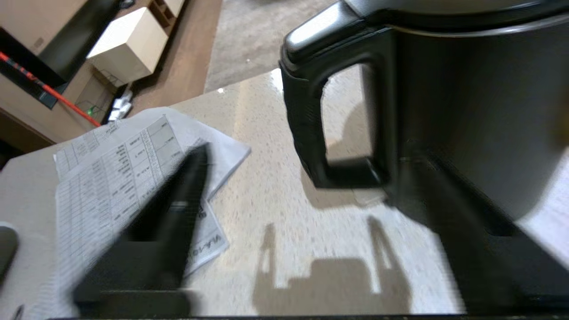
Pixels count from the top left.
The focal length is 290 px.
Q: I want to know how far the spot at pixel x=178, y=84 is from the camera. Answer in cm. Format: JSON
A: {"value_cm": 226.2}
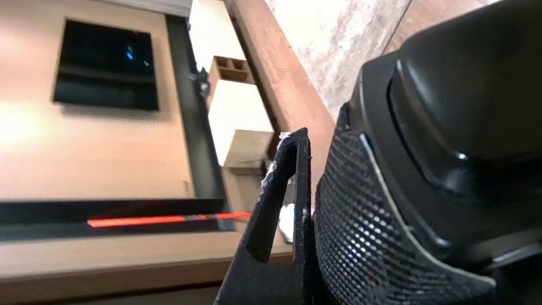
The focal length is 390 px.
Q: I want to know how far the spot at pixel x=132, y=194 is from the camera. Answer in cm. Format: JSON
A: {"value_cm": 250.8}
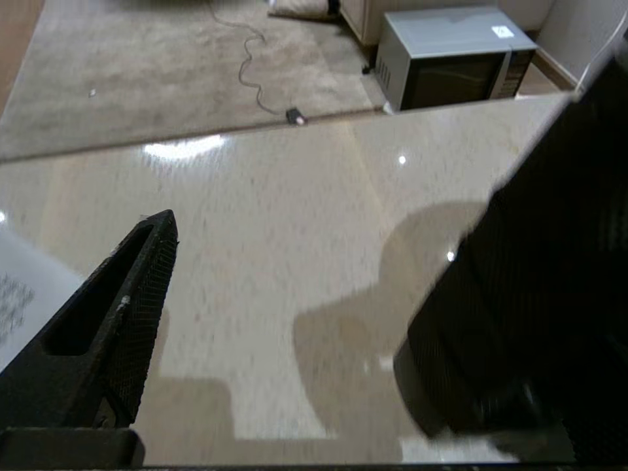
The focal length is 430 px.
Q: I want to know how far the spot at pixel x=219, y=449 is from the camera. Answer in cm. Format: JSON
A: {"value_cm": 19.4}
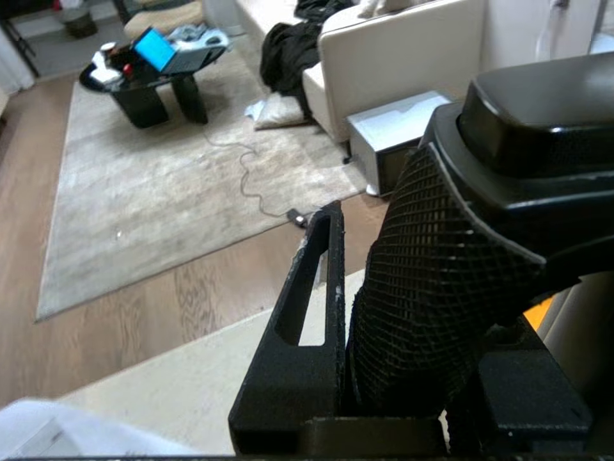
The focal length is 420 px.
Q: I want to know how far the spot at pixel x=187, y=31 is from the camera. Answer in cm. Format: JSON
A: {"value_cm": 266.4}
